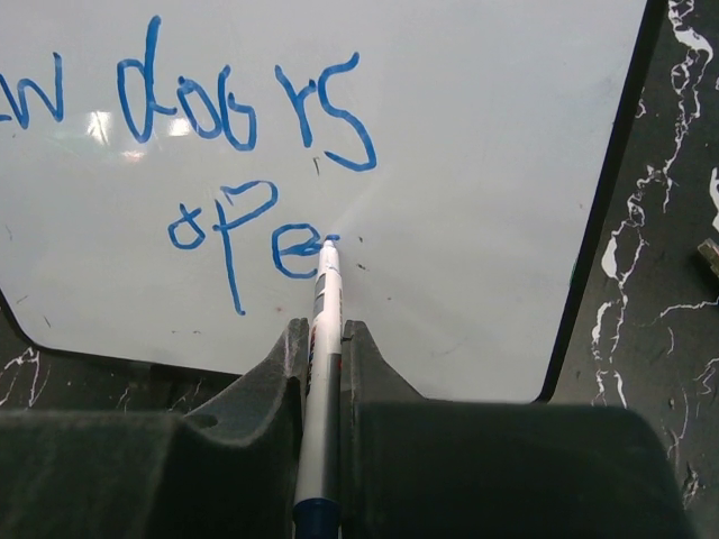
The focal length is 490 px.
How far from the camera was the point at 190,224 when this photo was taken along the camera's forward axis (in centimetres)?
21.6

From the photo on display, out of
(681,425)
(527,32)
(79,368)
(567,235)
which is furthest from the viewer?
(79,368)

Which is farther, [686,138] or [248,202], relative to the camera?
[686,138]

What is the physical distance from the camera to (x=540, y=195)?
185 millimetres

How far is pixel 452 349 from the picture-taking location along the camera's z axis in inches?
9.10

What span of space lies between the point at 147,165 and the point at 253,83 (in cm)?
6.1

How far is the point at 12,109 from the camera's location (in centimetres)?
20.0

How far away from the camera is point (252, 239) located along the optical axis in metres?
0.216

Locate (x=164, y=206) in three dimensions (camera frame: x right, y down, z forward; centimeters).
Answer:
(-8.6, -2.8, 21.4)

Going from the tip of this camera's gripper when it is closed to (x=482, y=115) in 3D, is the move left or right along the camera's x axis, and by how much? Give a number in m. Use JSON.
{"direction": "right", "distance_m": 0.053}

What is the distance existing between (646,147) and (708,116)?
0.161 ft

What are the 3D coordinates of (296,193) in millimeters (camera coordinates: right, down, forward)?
(-26, -31, 200)

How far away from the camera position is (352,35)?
16.5cm

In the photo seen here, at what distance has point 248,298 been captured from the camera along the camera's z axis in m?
0.234

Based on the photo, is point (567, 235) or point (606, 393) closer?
point (567, 235)

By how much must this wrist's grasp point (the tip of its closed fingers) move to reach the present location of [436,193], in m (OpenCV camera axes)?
(0.039, -0.049, 0.042)

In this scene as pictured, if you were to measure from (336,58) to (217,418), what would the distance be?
137mm

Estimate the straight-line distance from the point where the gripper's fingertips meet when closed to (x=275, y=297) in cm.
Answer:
8.8

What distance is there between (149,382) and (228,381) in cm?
5.0

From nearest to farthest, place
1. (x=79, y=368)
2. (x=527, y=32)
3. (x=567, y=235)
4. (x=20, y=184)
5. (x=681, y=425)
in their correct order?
(x=527, y=32)
(x=567, y=235)
(x=20, y=184)
(x=681, y=425)
(x=79, y=368)

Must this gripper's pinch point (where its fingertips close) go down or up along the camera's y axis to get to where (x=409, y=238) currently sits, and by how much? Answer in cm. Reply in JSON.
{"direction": "up", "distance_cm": 3.2}

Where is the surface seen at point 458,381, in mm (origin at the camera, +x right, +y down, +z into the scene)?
(49, 55, 241)

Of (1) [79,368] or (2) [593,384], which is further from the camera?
(1) [79,368]

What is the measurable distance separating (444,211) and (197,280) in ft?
0.400

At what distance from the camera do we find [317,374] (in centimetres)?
10.9

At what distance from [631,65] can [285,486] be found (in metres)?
0.164

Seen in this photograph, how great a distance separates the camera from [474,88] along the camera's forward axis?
0.551 ft
